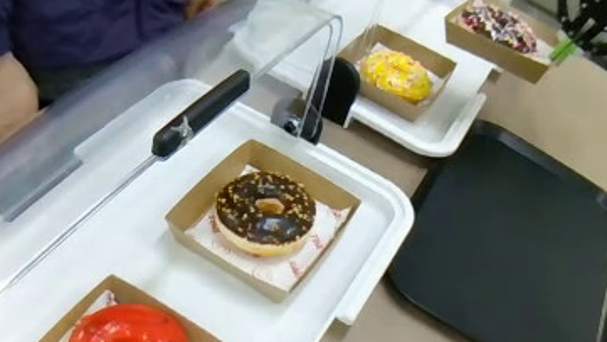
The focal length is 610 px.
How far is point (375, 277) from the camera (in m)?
0.544
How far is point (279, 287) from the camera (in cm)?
51.1
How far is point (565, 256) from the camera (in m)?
0.647
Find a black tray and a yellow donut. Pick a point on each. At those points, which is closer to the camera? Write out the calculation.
Black tray: pixel (513, 250), depth: about 63.6 cm
Yellow donut: pixel (390, 71), depth: about 74.1 cm
Depths: 63.6 < 74.1
Answer: black tray
